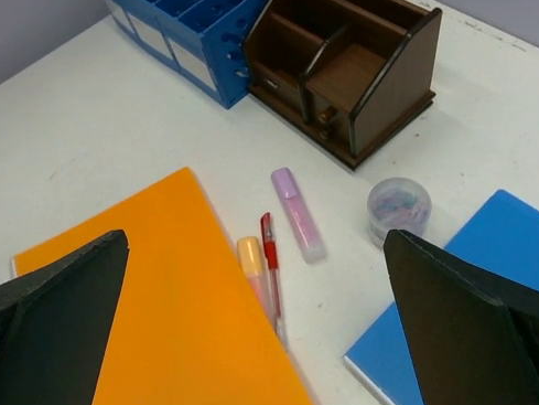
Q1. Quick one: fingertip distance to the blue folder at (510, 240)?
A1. It measures 36.7 centimeters.

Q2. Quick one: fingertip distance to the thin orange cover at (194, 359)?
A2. It measures 31.0 centimeters.

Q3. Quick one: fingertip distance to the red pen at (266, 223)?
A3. It measures 32.9 centimeters.

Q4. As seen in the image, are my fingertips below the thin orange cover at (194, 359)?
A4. No.

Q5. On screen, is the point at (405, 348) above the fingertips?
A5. No.

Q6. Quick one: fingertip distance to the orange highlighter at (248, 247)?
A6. It measures 31.2 centimeters.

